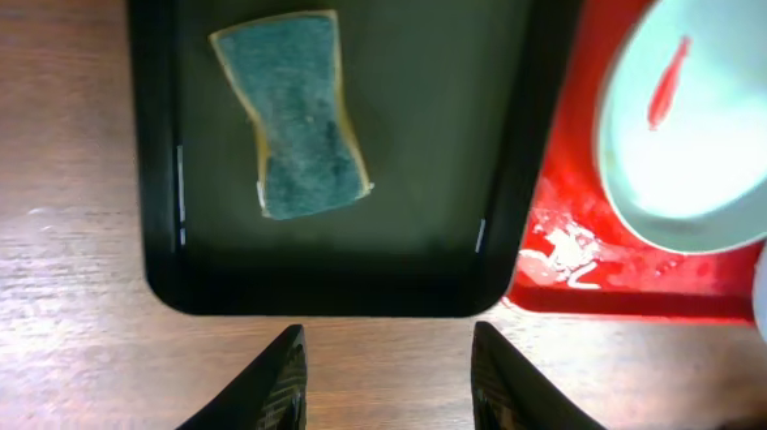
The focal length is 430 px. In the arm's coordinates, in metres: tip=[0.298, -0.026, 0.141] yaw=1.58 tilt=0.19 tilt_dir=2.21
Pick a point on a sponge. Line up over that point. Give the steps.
Sponge: pixel (277, 51)
Spot straight below the gripper: (352, 182)
Offset right in the image ≈ -0.032 m
Offset up in the image ≈ 0.060 m
Image right, in the arm's axes = (cos(yaw), sin(yaw)) = (cos(1.58), sin(1.58)) = (-0.009, 1.000)
Image up, in the arm's axes = (-sin(yaw), cos(yaw)) = (-1.000, -0.009)
Move = offset right · image right + offset up · image up = -0.032 · (-0.009, 1.000) + 0.060 · (-1.000, -0.009) = (-0.060, -0.033) m
New position = tip + move = (0.298, -0.026) + (-0.060, -0.033) = (0.238, -0.059) m
Length of the move = √((-0.060)² + (-0.033)²) = 0.068 m
Lined up before the move (within 0.02 m)? 0.068 ≥ 0.02, so no
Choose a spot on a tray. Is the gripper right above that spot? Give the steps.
Tray: pixel (457, 33)
Spot straight below the gripper: (352, 182)
Offset right in the image ≈ 0.057 m
Offset up in the image ≈ 0.069 m
Image right, in the arm's axes = (cos(yaw), sin(yaw)) = (cos(1.58), sin(1.58)) = (-0.009, 1.000)
Image up, in the arm's axes = (-sin(yaw), cos(yaw)) = (-1.000, -0.009)
Move = offset right · image right + offset up · image up = 0.057 · (-0.009, 1.000) + 0.069 · (-1.000, -0.009) = (-0.070, 0.056) m
New position = tip + move = (0.298, -0.026) + (-0.070, 0.056) = (0.228, 0.030) m
Length of the move = √((-0.070)² + 0.056²) = 0.090 m
Lined up (within 0.02 m)? 0.090 ≥ 0.02, so no
